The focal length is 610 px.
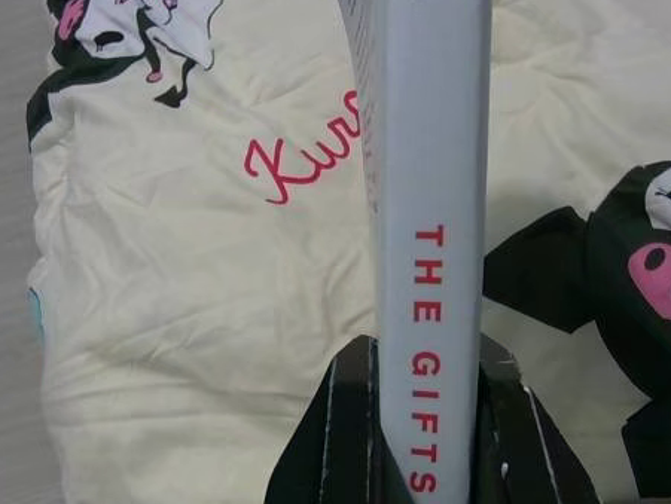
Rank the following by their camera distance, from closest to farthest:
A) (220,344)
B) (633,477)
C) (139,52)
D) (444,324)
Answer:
(444,324), (633,477), (220,344), (139,52)

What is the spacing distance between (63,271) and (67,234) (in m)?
0.025

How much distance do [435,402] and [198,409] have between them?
29.9cm

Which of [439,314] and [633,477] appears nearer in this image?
[439,314]

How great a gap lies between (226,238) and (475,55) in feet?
0.956

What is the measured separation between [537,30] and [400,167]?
33.4 centimetres

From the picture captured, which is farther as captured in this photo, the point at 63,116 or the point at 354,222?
the point at 63,116

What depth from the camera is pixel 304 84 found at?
15.32 inches

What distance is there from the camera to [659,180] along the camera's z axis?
303mm

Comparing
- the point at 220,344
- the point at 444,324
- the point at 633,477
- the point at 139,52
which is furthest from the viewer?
the point at 139,52

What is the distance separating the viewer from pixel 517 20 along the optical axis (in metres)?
0.368

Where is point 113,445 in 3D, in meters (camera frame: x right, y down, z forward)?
(-0.131, 0.115, 0.362)

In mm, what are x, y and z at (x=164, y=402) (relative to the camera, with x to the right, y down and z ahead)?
(-98, 88, 354)

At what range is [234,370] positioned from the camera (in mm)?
331

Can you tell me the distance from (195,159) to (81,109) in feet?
0.353

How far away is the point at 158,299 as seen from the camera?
348mm

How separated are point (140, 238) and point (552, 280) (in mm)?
234

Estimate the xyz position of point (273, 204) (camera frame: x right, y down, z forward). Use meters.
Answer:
(-0.035, -0.025, 0.354)

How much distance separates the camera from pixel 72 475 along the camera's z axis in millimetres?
380

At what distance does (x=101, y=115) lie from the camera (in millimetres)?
419

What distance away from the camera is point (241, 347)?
0.328 metres

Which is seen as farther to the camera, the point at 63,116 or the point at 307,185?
the point at 63,116

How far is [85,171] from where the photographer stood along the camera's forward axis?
412 millimetres
